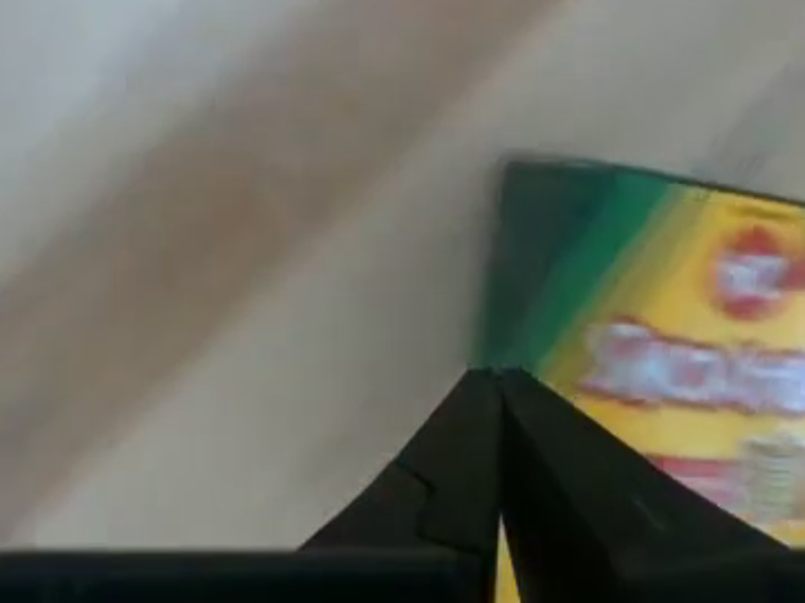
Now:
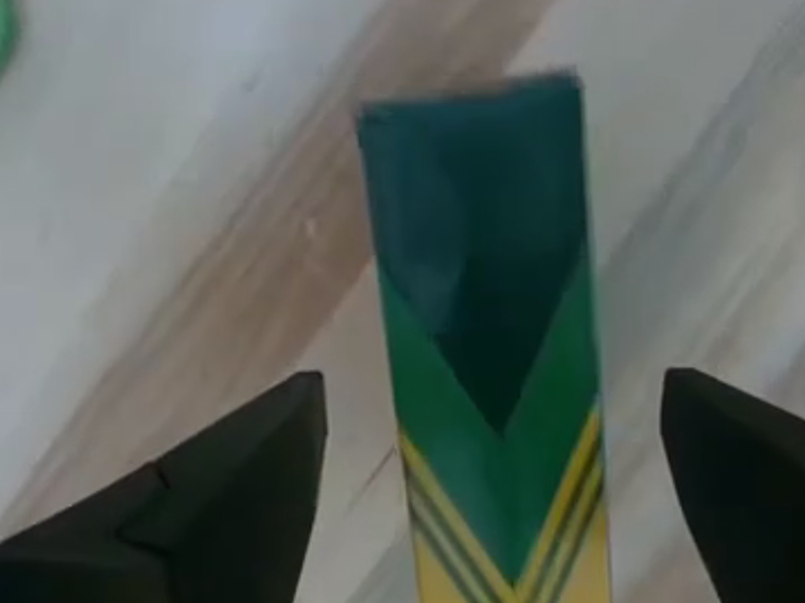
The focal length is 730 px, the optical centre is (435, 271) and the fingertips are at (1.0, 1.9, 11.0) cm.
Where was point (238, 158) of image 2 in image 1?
[225, 45]
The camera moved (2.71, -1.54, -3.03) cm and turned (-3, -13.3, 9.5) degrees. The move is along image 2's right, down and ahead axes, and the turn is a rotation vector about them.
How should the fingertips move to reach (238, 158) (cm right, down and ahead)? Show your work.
Same point in image 1: (225, 45)
Lens distortion: small
Without the rotation = (225, 45) rotated by (3, 13.3, -9.5) degrees = (361, 37)
Parallax in x = 361 − 238 = 123 px
Pixels from centre = 361 − 435 = -74 px
Depth = (focal length × move right − pixels from centre × move ahead) ÷ parallax = (730 × 2.71 − (-74) × (-3.03)) ÷ 123 = (1978.3 − 224.22) ÷ 123 = 1754.08 ÷ 123 = 14.3 cm
Right of the camera = (x − centre x) × depth ÷ focal length = (238 − 435) × 14.3 ÷ 730 = -3.9 cm
Down from the camera = (y − centre y) × depth ÷ focal length = (158 − 271) × 14.3 ÷ 730 = -2.2 cm
Offset = (right, down, depth) − fingertips = (-3.9, -2.2, 14.3) − (1.0, 1.9, 11.0) = (-4.9, -4.1, 3.3) cm
Between the fingers? no
